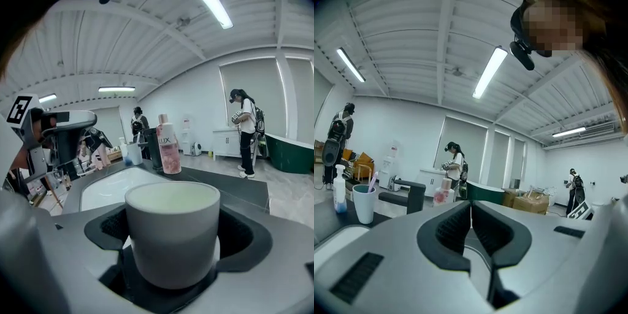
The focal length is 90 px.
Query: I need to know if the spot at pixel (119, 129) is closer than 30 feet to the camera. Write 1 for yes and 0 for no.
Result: 1
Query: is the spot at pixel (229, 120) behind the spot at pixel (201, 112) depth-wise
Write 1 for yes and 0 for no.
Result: 0
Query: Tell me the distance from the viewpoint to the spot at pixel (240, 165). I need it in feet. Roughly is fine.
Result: 5 feet
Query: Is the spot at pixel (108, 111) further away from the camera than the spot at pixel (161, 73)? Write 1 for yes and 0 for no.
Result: 1
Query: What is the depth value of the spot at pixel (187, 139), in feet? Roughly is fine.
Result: 10 feet
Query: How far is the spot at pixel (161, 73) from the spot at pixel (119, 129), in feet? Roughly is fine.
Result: 11 feet
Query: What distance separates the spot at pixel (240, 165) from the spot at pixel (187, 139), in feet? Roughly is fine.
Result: 6 feet
